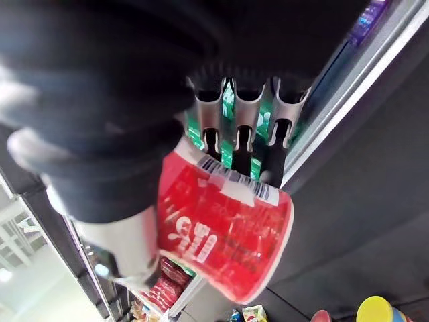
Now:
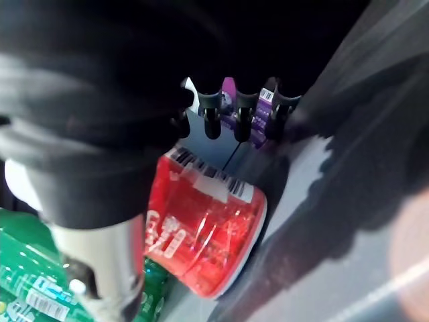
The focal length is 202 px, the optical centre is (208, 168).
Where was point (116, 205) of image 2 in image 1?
on the gripper
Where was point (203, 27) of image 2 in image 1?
on the gripper
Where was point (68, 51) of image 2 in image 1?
on the gripper
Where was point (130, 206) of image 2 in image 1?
on the gripper
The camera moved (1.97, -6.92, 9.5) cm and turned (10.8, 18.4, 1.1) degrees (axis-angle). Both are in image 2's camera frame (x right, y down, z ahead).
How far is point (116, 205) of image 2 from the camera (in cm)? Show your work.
In image 1: it moves with the camera, so can't triangulate
Estimated depth ≈ 6.2 cm
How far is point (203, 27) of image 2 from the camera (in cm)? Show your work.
In image 1: it moves with the camera, so can't triangulate
Estimated depth ≈ 5.4 cm
